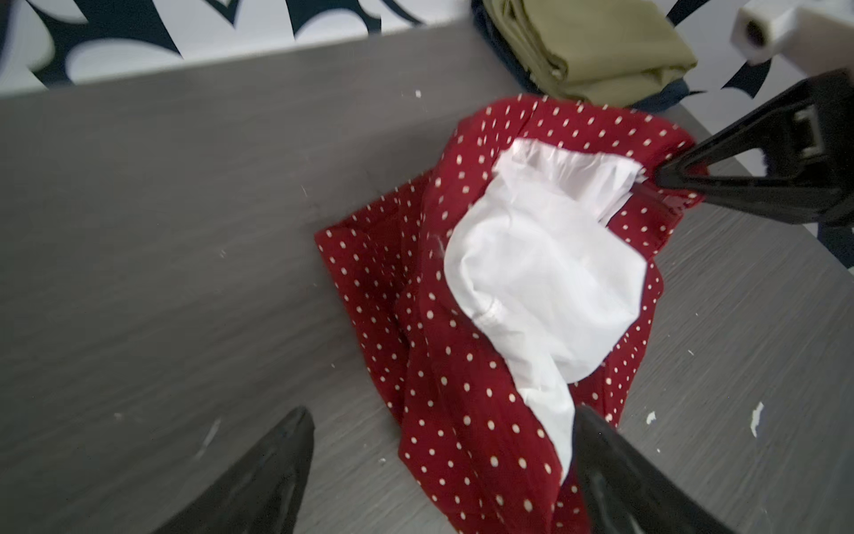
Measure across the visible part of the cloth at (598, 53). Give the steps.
Actual size ≈ 21.5 cm
Edges: (513, 53), (692, 53)
Apparent size = 692 - 513 = 179 px
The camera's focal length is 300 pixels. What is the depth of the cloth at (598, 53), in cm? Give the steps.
Distance = focal length · actual size / apparent size = 300 · 21.5 / 179 = 36.0 cm
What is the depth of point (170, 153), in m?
0.270
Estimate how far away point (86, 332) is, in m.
0.205
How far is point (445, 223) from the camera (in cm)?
16.1
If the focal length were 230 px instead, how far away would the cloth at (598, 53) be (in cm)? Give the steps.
Distance = focal length · actual size / apparent size = 230 · 21.5 / 179 = 27.6 cm
